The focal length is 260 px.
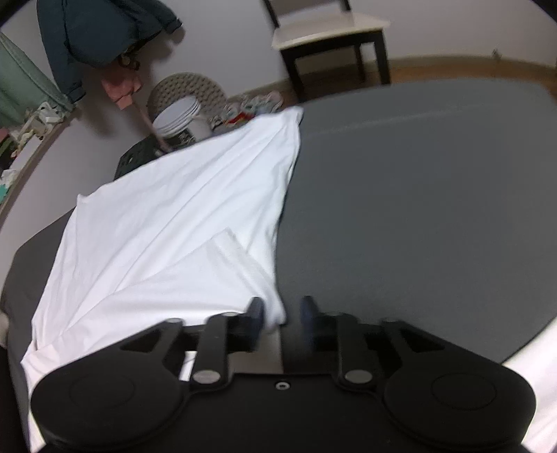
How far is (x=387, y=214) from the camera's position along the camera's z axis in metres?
0.174

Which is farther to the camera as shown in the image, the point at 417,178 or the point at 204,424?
the point at 417,178

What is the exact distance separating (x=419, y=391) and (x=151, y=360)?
69 millimetres

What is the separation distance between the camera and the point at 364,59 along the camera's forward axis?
1035 mm

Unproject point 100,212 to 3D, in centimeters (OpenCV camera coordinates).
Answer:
(-27.5, -4.5, 31.8)

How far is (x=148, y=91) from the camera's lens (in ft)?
3.844

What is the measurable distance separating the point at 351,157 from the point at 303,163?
0.142 ft

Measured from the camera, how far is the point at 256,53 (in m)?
1.060

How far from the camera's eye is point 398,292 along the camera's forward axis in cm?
14.5

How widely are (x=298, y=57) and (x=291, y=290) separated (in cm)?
83.0

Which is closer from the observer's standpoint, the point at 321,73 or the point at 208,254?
the point at 208,254

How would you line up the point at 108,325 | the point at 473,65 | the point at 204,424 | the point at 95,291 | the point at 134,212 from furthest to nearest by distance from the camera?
the point at 473,65 → the point at 134,212 → the point at 95,291 → the point at 108,325 → the point at 204,424

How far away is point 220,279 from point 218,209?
7.7 cm

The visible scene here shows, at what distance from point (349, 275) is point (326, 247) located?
2.7 cm

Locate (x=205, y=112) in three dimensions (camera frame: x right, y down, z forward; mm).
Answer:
(-441, -726, 1283)

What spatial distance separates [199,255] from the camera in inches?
7.65

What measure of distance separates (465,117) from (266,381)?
287 mm

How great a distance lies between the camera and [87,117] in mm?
922

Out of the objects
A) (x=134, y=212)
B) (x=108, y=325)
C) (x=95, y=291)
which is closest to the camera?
(x=108, y=325)

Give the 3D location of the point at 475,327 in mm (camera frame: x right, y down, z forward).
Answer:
(113, 51, 116)

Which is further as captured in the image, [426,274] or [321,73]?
[321,73]

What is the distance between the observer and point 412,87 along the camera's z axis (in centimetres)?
24.0

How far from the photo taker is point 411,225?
0.164 m
